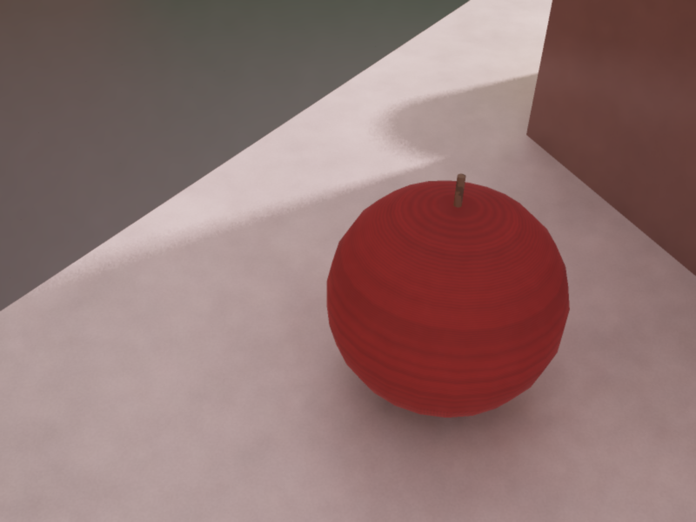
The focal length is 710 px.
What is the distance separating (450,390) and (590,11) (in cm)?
21.6

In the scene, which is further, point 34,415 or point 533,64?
point 533,64

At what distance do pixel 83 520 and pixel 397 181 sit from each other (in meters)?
0.22

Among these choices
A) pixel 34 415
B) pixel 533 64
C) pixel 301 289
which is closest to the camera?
pixel 34 415

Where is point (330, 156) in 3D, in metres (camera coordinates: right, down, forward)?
(-0.010, -0.056, 0.381)

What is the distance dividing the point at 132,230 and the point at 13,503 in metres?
0.14

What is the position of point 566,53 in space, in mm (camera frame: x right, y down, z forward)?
(109, -103, 356)

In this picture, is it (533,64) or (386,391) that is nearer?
(386,391)

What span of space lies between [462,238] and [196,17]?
122.86 inches

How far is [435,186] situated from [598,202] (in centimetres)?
15.7

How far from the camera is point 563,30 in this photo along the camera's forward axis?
1.163ft

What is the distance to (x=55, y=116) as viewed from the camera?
232.3 cm

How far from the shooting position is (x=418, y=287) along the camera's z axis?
0.20 meters

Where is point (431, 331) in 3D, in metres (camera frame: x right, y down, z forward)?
(0.023, 0.020, 0.199)

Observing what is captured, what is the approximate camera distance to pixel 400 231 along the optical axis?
0.21 meters

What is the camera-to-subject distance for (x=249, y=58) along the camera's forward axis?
2.73 metres

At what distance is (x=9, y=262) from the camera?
1.72 metres

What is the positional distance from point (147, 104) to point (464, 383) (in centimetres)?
237.5

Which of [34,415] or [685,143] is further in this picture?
[685,143]

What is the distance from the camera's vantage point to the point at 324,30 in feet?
9.78

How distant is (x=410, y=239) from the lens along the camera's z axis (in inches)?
8.12

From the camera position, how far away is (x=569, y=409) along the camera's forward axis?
0.25m

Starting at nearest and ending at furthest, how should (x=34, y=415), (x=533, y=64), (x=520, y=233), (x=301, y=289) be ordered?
(x=520, y=233)
(x=34, y=415)
(x=301, y=289)
(x=533, y=64)
